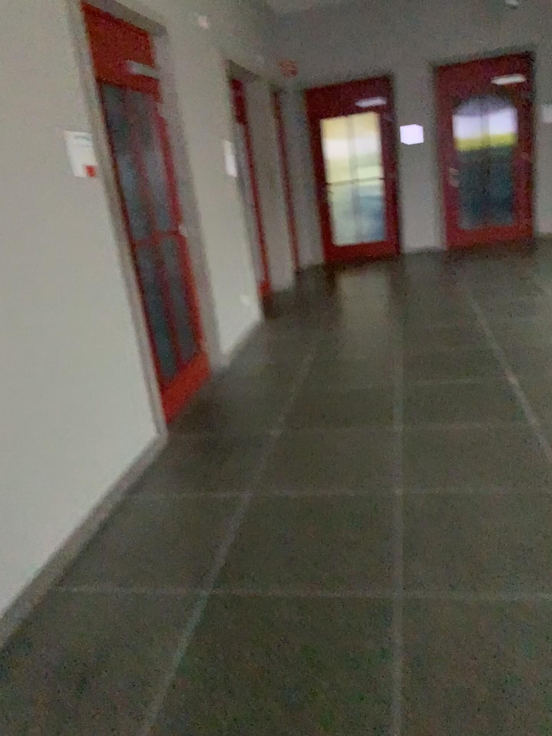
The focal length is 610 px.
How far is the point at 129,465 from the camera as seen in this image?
3143 millimetres

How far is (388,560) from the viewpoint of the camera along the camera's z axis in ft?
7.40

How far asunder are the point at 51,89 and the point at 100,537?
1953 mm

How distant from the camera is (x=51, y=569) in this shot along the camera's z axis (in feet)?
7.82

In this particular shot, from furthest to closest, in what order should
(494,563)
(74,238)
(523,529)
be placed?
(74,238) > (523,529) > (494,563)

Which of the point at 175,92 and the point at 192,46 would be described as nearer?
the point at 175,92

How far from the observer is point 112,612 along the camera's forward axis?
218 cm

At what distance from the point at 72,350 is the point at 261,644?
1.48 metres

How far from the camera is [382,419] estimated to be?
348 cm

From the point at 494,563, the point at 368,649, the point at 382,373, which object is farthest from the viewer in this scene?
the point at 382,373

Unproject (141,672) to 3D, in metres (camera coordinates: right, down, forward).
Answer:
(-0.41, 0.97, 1.89)

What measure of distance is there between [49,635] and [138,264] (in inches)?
83.3

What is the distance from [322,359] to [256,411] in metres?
1.01

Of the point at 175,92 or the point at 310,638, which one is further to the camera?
the point at 175,92

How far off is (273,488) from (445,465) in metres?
0.82

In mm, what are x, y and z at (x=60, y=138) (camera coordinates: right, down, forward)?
(-945, -979, 2707)

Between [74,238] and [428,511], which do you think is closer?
[428,511]

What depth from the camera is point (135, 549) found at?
2537mm

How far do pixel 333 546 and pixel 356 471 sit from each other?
606 mm

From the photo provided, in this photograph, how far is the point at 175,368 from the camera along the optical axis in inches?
164

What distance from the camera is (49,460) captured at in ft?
8.08

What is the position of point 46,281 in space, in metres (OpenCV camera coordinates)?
(-0.94, -0.32, 2.53)

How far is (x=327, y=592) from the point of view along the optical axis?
213cm
